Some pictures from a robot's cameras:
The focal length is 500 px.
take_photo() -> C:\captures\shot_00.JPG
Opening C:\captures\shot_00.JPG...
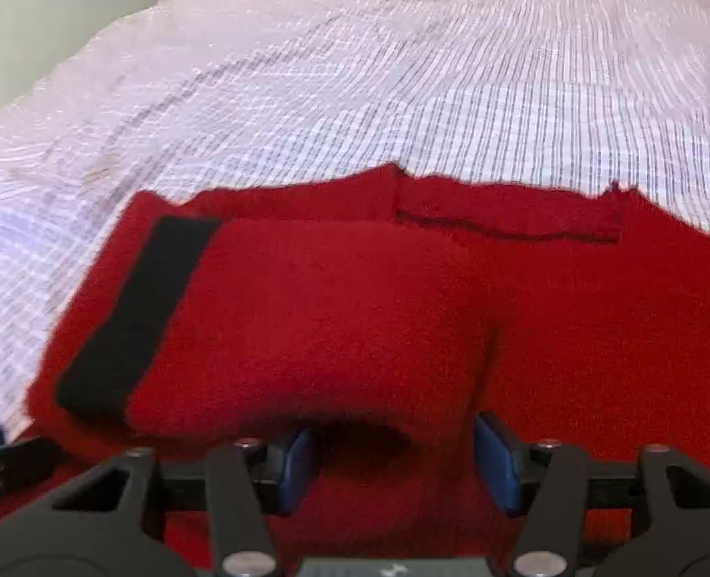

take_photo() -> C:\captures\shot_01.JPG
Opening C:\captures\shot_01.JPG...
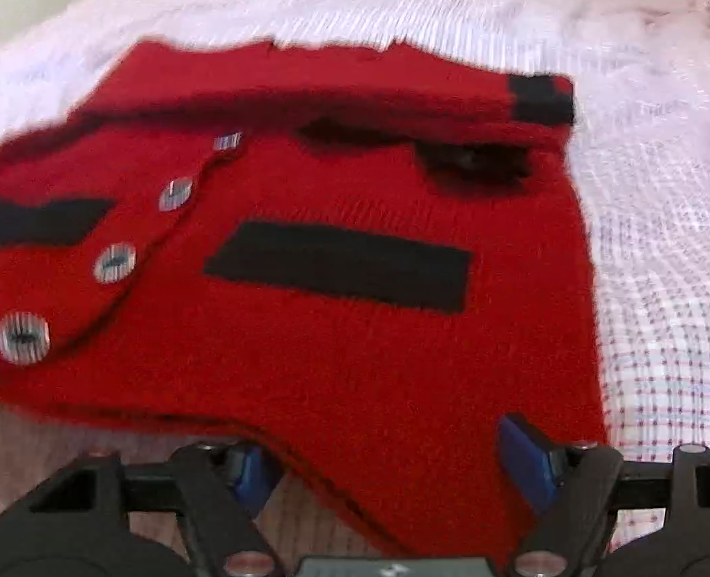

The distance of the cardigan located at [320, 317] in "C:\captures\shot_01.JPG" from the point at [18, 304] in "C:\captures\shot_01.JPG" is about 14.4 centimeters.
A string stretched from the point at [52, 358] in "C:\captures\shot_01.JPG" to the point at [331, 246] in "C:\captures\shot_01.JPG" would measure 12.0 centimeters.
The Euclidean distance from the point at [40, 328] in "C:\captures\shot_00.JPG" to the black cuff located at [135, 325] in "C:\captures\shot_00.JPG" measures 11.0 centimeters.
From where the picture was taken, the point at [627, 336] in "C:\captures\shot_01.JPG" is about 19.1 centimeters away.
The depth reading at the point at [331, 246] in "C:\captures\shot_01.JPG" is 20.4 centimeters.
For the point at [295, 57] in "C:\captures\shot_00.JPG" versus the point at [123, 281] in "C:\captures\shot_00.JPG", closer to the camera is the point at [123, 281] in "C:\captures\shot_00.JPG".
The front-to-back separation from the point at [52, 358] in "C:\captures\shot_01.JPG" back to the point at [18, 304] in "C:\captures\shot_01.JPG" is 3.0 centimeters.
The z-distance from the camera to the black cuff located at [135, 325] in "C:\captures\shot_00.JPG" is 19.5 centimeters.
